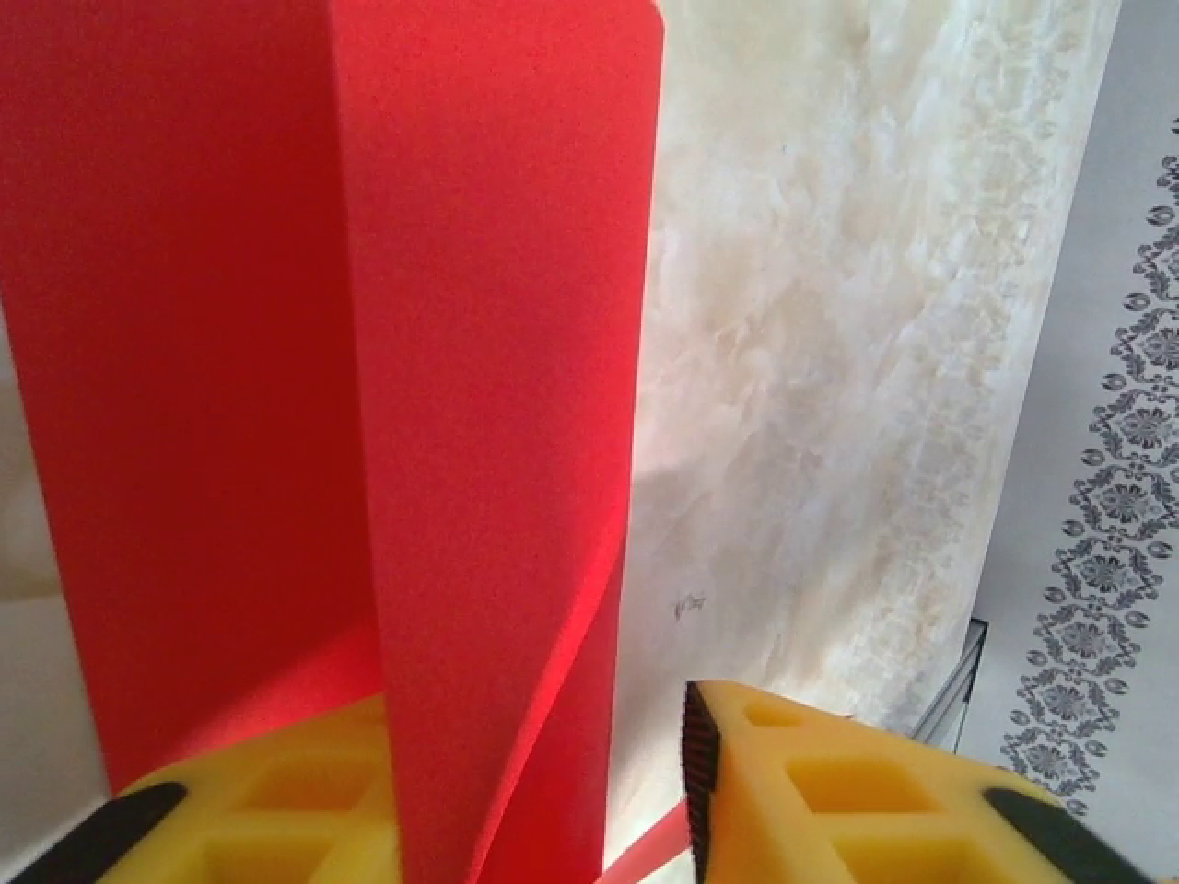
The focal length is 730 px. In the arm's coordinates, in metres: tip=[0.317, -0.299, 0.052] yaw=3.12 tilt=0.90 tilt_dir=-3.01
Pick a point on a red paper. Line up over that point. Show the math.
Red paper: at (174, 262)
Where the gripper would land: (404, 614)
Error right in the picture ~ -0.026 m
Error up in the picture ~ 0.056 m
Picture right, in the arm's axes = (cos(yaw), sin(yaw)) = (cos(3.12), sin(3.12)) = (-1.000, 0.022)
Picture up, in the arm's axes = (-sin(yaw), cos(yaw)) = (-0.022, -1.000)
Move = error right * picture right + error up * picture up = -0.026 * (-1.000, 0.022) + 0.056 * (-0.022, -1.000) = (0.025, -0.057) m
Target = tip + move = (0.317, -0.299) + (0.025, -0.057) = (0.342, -0.356) m
Length of the move = sqrt(0.025**2 + (-0.057)**2) = 0.062 m
Already lined up (within 0.02 m)? 0.062 >= 0.02, so no
